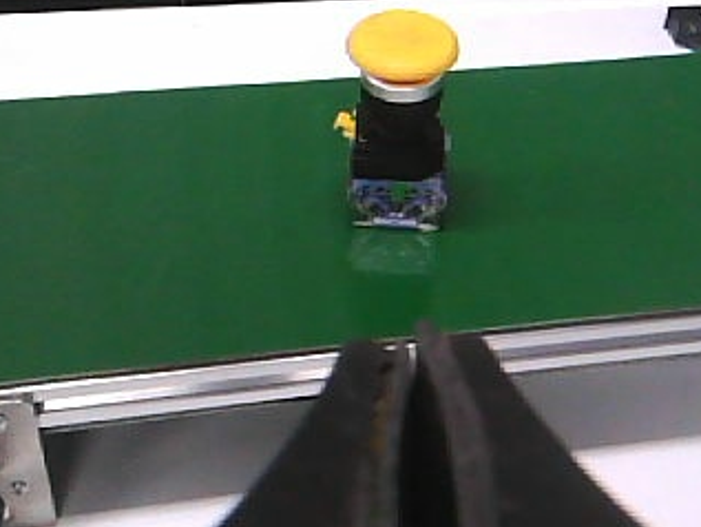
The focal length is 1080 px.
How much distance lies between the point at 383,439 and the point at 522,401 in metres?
0.014

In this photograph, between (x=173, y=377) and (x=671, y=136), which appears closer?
(x=173, y=377)

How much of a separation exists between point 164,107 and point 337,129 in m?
0.072

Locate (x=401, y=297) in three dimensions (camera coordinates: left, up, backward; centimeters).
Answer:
(-1.7, -1.2, -37.4)

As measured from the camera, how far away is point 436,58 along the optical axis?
349mm

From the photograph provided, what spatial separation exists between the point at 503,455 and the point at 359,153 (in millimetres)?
289

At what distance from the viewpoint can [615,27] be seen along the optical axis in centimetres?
62.6

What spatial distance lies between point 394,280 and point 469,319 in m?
0.031

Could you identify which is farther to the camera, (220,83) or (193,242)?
(220,83)

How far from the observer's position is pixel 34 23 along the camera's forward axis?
61.3cm

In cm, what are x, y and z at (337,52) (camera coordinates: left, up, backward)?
(0.8, 11.8, -60.0)

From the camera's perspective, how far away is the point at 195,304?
371mm

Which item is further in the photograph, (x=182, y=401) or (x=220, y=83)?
(x=220, y=83)

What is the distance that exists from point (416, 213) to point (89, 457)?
0.488 ft

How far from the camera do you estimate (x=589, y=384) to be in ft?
1.436

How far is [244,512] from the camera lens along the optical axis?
83mm

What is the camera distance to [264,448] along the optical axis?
416 mm

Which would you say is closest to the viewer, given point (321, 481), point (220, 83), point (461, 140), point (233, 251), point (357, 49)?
point (321, 481)

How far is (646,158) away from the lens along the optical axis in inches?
16.92

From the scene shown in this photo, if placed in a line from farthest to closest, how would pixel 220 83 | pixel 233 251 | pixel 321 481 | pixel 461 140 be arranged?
1. pixel 220 83
2. pixel 461 140
3. pixel 233 251
4. pixel 321 481

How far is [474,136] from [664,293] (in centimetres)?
10.5

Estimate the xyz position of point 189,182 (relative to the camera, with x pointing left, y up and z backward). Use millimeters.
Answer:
(61, 31, -414)

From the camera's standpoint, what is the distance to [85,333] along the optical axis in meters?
0.361
